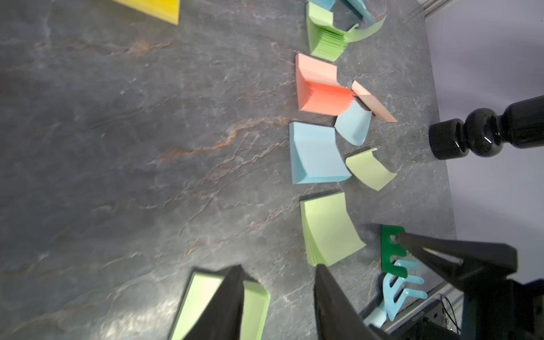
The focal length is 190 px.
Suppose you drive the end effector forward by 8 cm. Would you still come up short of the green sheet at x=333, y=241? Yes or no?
Yes
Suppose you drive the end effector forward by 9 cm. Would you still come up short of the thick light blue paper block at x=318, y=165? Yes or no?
Yes
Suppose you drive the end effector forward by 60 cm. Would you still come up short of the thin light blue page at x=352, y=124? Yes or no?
No
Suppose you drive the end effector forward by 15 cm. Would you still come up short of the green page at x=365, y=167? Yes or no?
Yes
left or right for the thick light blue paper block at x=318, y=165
Should be right.
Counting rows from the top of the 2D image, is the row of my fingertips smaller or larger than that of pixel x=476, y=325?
The row number is smaller for the fingertips.
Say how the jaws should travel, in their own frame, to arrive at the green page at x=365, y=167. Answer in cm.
Measured from the fingertips in the gripper's frame, the green page at x=365, y=167 lies 15.2 cm to the right, 5.4 cm down and 22.1 cm forward.
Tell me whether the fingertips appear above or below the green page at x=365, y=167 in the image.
The fingertips appear below the green page at x=365, y=167 in the image.
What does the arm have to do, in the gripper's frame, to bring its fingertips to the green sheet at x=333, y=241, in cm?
In gripper coordinates, the offset from the fingertips to the green sheet at x=333, y=241 is 7.4 cm to the right, 9.8 cm down and 11.3 cm forward.
